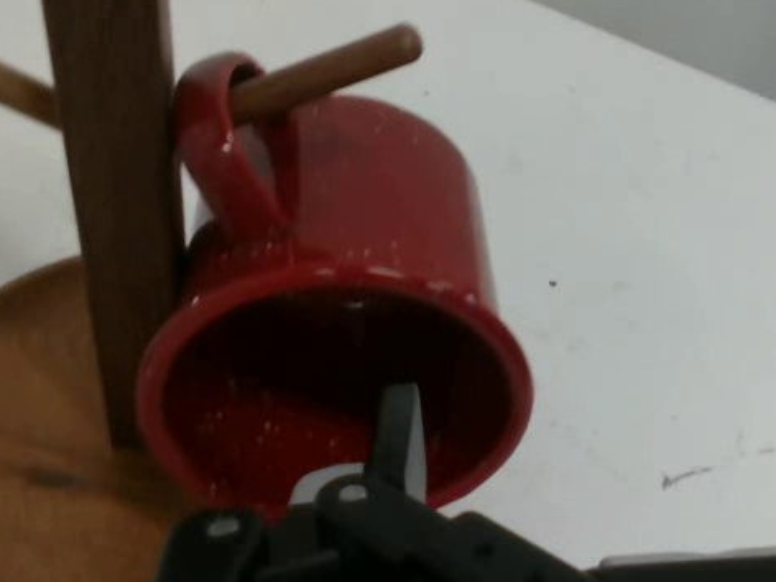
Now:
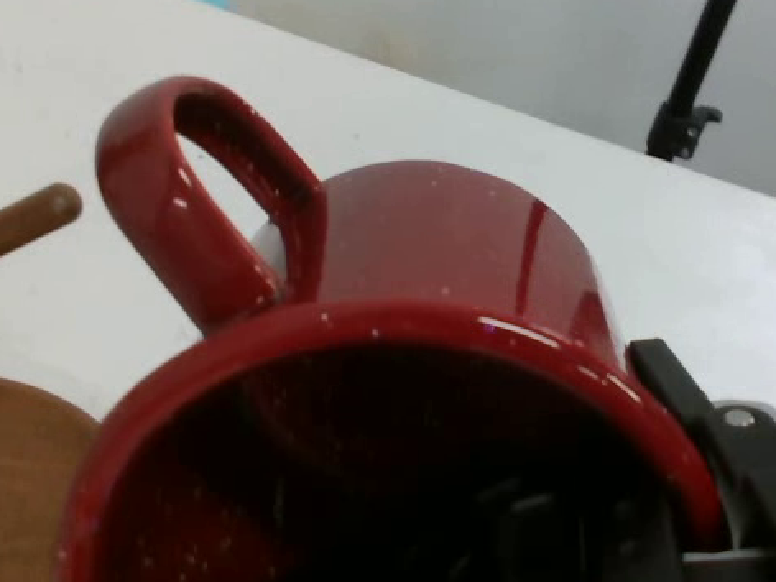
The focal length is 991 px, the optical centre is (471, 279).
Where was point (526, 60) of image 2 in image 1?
[712, 61]
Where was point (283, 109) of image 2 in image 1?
[504, 60]
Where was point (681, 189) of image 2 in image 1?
out of view
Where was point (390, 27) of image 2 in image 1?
[577, 19]
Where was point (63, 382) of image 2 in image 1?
hidden
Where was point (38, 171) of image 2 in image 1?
hidden
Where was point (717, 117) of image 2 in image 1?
out of view
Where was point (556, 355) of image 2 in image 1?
moved
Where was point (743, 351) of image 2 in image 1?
out of view
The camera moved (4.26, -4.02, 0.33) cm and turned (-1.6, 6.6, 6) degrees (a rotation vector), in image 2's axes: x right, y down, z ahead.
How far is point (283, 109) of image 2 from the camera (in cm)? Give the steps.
In image 1: (504, 60)
Lens distortion: small
Without the rotation = (504, 60) rotated by (1.6, -6.6, -6) degrees = (365, 34)
Disparity in x = 365 - 283 = 82 px
Pixels from centre = 365 - 471 = -106 px
Depth = (focal length * move right - pixels from centre * move ahead) / disparity = (991 * 4.26 - (-106) * 0.33) / 82 = (4221.66 - (-34.98)) / 82 = 4256.64 / 82 = 51.9 cm
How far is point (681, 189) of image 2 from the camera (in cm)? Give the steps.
In image 1: out of view, so can't triangulate
Depth by eye ~ 54.3 cm
